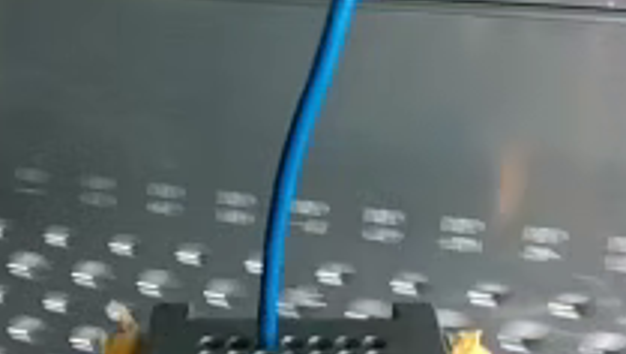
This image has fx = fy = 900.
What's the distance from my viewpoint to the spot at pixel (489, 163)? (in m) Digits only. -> 0.224
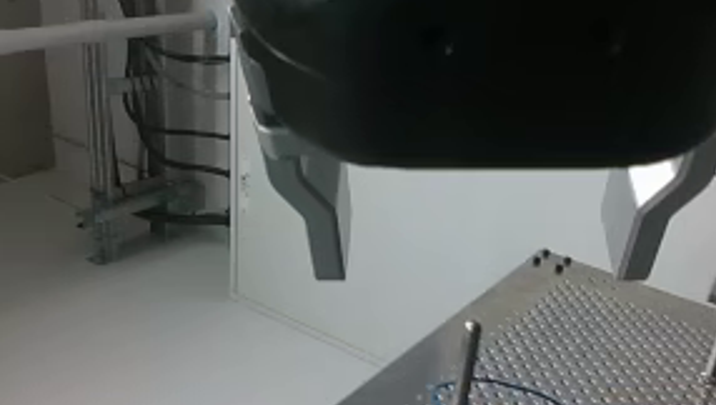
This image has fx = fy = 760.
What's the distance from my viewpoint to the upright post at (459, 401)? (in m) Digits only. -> 0.502
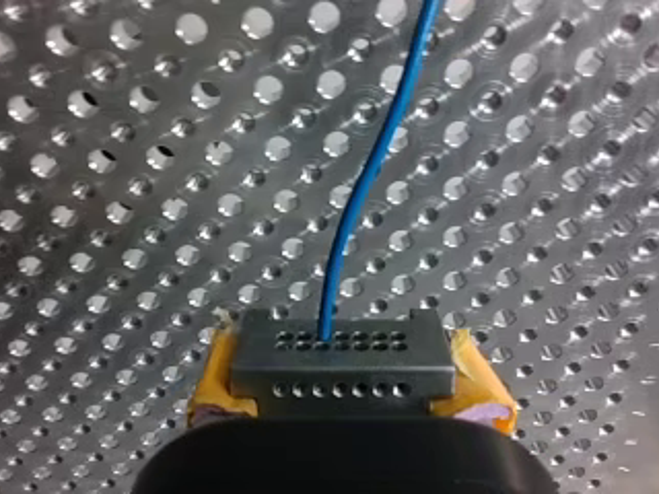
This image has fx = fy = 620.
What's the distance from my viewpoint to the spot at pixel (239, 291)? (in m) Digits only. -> 0.242
